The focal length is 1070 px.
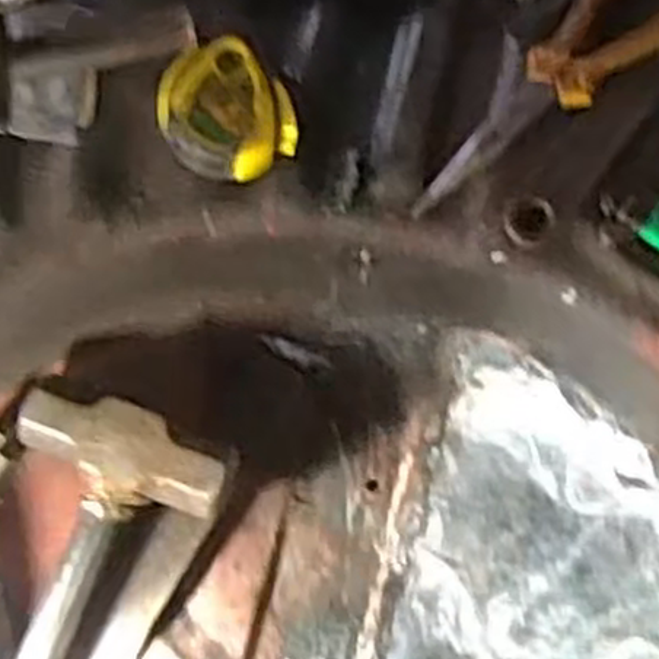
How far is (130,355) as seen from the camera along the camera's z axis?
26.51 inches

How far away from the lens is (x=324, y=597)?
0.658 meters

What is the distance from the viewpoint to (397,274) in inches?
24.28

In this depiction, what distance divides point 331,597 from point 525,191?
0.885 feet

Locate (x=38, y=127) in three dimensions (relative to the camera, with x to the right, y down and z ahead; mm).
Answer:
(-156, -108, 567)

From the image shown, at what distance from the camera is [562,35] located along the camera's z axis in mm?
583

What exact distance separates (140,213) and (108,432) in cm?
13.3

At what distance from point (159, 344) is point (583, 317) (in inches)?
10.14

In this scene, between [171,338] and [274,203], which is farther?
[171,338]

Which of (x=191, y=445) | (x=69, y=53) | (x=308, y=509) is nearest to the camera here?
(x=69, y=53)

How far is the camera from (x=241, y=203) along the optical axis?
57.4 centimetres

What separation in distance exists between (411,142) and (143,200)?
0.477ft

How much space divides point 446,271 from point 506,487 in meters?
0.160

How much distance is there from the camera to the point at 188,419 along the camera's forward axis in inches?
26.95

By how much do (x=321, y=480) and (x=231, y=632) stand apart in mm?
113

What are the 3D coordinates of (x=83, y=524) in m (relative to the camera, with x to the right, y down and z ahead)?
(-0.145, 0.115, 0.618)

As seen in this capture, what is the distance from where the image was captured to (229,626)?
63.0 centimetres

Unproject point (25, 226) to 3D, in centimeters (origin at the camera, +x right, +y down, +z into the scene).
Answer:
(-16.2, -5.5, 56.1)

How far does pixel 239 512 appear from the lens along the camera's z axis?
0.671 meters

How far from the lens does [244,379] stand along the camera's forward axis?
689mm

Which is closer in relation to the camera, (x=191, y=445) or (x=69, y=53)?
(x=69, y=53)

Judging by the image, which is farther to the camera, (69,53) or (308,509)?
(308,509)

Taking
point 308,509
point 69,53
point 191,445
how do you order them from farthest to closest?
point 308,509 > point 191,445 > point 69,53
